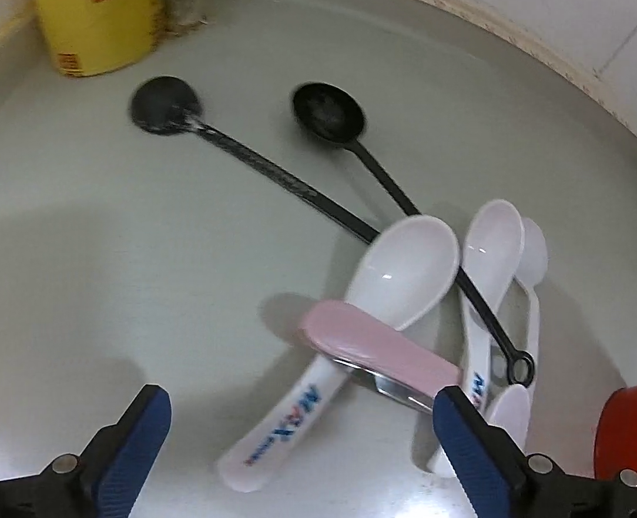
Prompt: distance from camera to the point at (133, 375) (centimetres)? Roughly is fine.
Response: 13

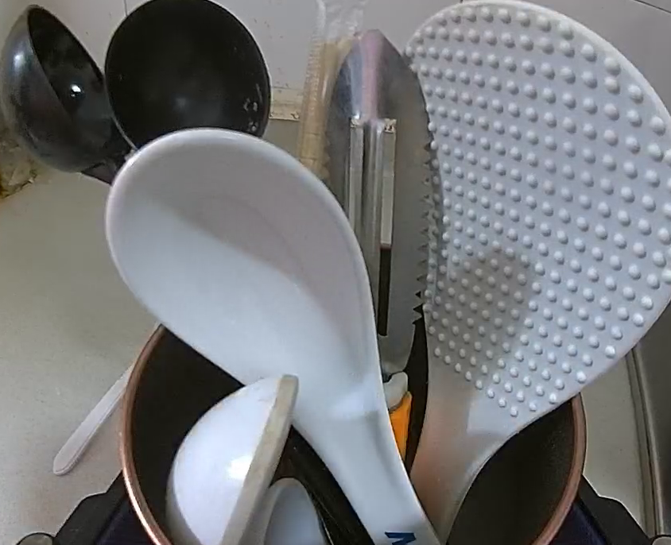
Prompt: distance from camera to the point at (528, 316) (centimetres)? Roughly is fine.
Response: 8

